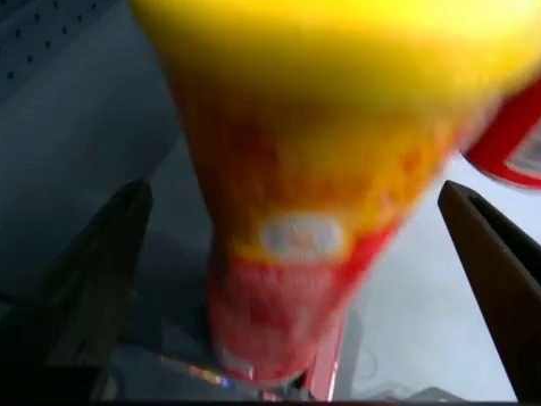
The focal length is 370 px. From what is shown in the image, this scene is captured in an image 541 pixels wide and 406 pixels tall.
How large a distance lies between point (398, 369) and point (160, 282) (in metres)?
1.09

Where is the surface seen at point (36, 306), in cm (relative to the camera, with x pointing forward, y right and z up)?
(7.5, -4.7, -2.1)

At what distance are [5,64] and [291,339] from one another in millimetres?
335

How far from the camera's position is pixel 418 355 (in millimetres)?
1150

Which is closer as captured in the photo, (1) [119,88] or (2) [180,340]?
(2) [180,340]

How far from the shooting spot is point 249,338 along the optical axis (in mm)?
151

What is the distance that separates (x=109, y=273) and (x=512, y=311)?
0.10 m

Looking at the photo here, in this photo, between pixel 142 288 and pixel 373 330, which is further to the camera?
pixel 373 330

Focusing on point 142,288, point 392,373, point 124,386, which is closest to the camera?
point 124,386

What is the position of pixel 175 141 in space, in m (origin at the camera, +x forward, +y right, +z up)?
(0.309, -0.078, 0.050)

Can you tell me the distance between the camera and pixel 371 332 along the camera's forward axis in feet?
3.87

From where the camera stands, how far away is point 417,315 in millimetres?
1224

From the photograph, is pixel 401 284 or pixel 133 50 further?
pixel 401 284

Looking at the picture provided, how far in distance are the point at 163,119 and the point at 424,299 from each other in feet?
3.89

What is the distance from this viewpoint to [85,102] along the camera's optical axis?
32.9 cm

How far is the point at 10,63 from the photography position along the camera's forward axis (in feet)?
1.06

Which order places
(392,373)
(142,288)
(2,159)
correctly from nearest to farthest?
(142,288)
(2,159)
(392,373)

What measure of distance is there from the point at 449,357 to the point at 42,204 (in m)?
1.24

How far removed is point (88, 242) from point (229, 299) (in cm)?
5.7

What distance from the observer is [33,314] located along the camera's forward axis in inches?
2.90

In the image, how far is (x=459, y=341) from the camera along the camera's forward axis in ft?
3.89

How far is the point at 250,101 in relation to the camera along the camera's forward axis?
0.203 ft

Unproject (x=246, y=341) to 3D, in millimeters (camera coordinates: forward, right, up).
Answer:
(155, -10, -58)
